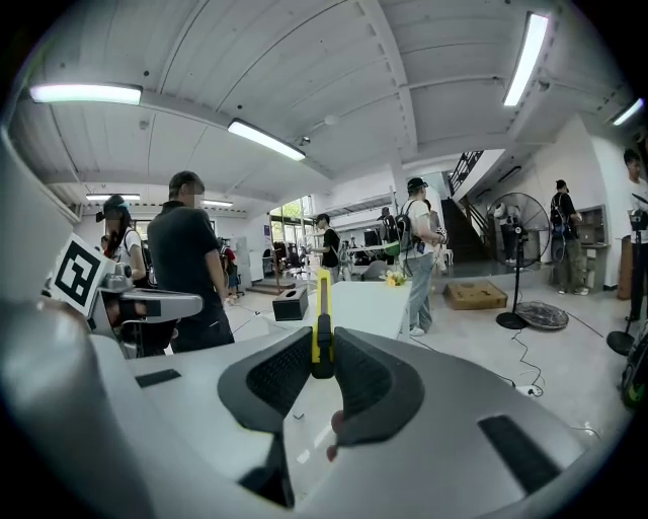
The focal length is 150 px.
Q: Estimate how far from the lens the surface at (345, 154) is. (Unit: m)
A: 2.70
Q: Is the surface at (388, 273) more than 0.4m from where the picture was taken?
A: Yes.
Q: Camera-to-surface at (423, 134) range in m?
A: 1.97
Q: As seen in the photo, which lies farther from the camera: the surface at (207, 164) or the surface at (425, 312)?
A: surface at (207, 164)
